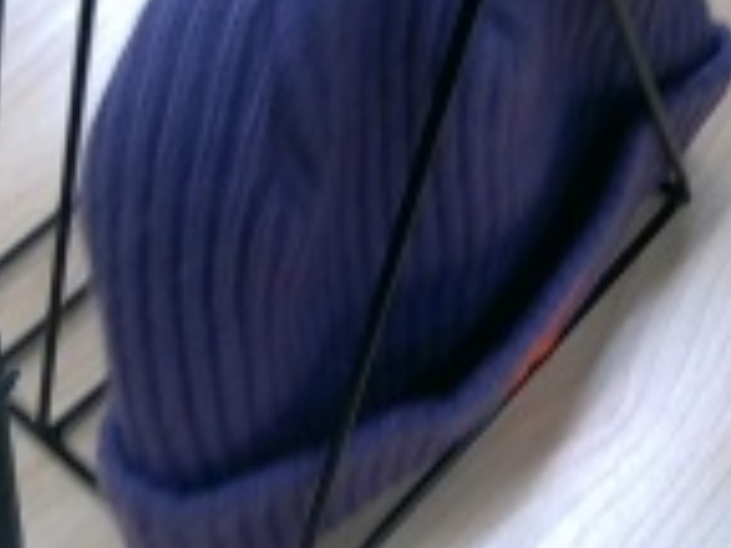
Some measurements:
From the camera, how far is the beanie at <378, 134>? Roughly 21.5 cm
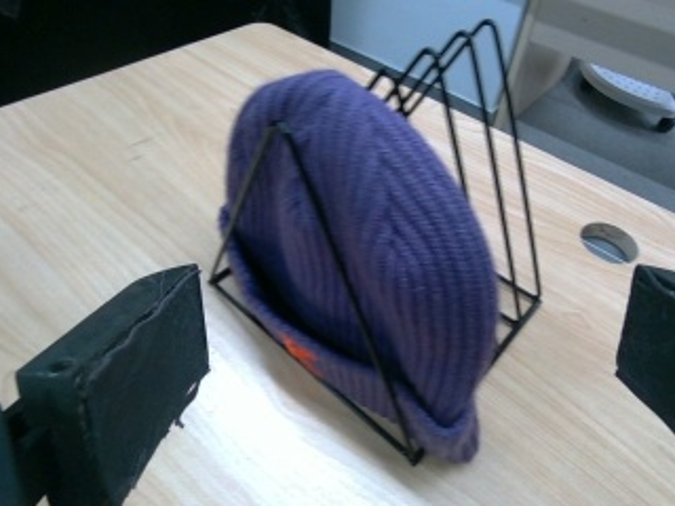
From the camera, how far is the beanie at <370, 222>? Roughly 18.0 cm
